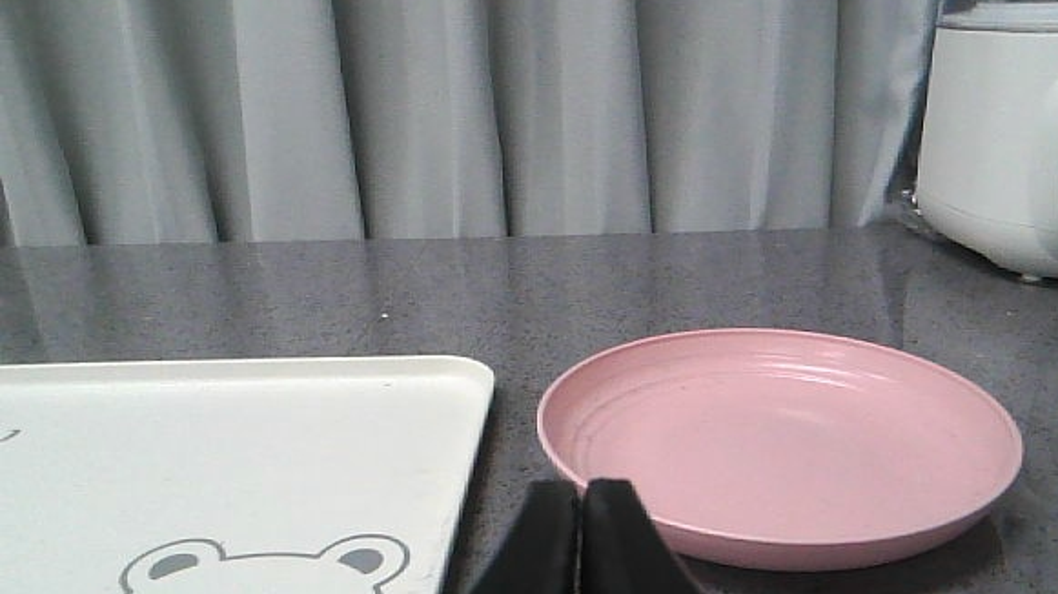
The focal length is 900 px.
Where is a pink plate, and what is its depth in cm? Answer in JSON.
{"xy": [794, 450], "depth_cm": 40.2}
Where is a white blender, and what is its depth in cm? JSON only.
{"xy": [1042, 157], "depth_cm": 57.5}
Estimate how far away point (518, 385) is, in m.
0.496
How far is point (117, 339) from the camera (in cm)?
58.8
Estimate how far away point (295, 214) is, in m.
0.805
